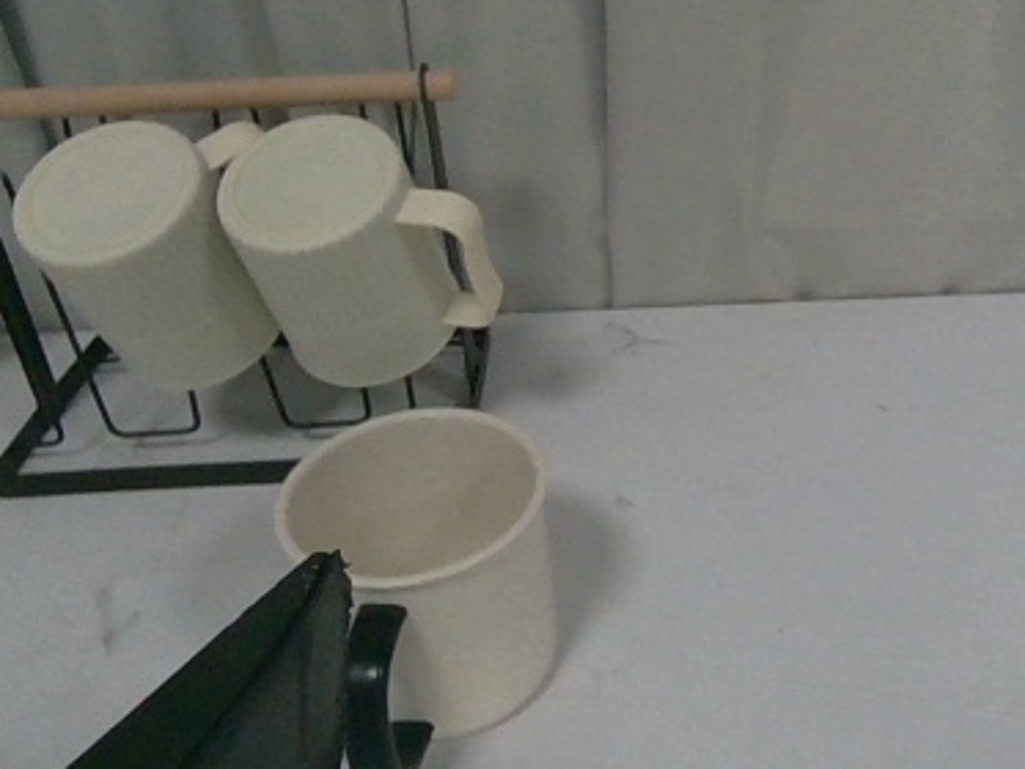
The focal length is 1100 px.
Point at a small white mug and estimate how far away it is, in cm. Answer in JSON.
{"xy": [116, 210], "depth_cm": 42.7}
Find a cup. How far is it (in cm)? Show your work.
Pixel: (421, 492)
Endpoints: (359, 426), (540, 688)
Size in pixels = sqrt((540 - 359)**2 + (688 - 426)**2) = 318 px
Physical size ~ 11.9 cm
Depth = focal length * physical size / size in pixels = 1100 * 11.9 / 318 = 41.2 cm
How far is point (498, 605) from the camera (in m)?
0.366
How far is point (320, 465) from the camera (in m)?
0.400
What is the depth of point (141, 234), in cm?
42.1
